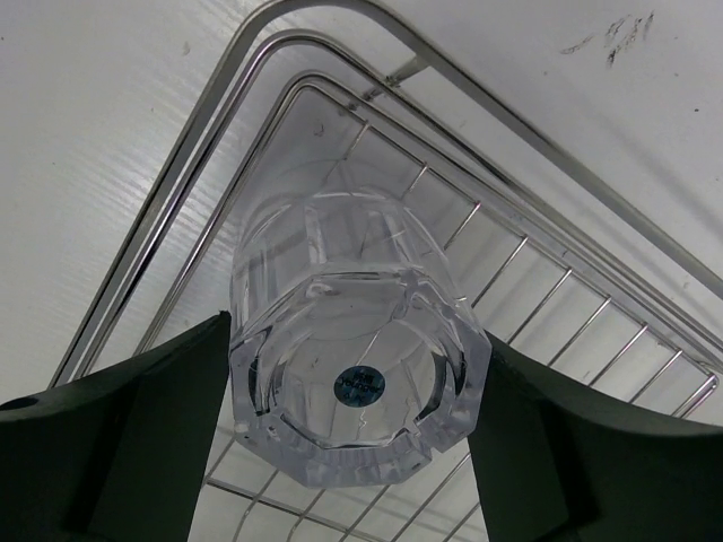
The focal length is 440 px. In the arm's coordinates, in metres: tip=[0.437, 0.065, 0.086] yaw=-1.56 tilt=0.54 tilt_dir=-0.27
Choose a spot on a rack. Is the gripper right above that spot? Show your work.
Rack: pixel (546, 288)
Going straight down, the gripper lands at: (342, 326)
Offset right in the image ≈ 0.121 m
Offset up in the image ≈ -0.023 m (as if seen from straight overhead; perspective puts the point's pixel above the landing spot)
Image right, in the arm's axes = (cos(yaw), sin(yaw)) = (cos(-1.56), sin(-1.56)) = (0.011, -1.000)
Image up, in the arm's axes = (-sin(yaw), cos(yaw)) = (1.000, 0.011)
Move = offset right * image right + offset up * image up = 0.121 * (0.011, -1.000) + (-0.023) * (1.000, 0.011) = (-0.022, -0.121) m
Target = tip + move = (0.437, 0.065) + (-0.022, -0.121) = (0.415, -0.056) m
Length of the move = sqrt((-0.022)^2 + (-0.121)^2) = 0.123 m
Lined up (within 0.02 m)? 0.123 >= 0.02, so no
